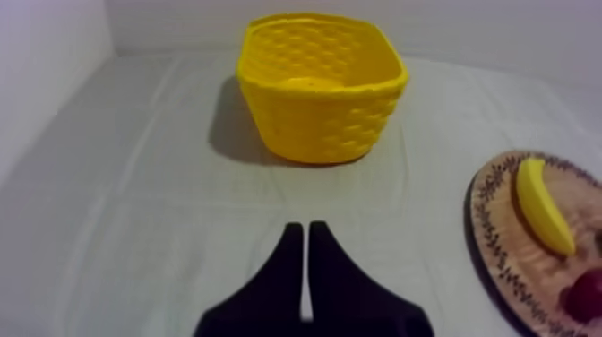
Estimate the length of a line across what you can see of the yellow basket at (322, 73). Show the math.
Physical size: about 17.3 cm
Edges: (238, 77), (396, 100)
Size in pixels = sqrt((396 - 238)^2 + (100 - 77)^2) = 160 px
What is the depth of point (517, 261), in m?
0.32
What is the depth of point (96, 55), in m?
0.59
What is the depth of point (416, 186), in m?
0.41
